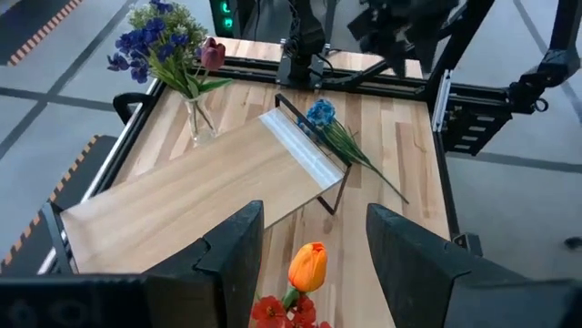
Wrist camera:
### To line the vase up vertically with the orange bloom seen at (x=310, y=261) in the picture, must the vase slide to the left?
No.

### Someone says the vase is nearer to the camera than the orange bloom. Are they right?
No.

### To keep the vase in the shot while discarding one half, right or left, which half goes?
Right.

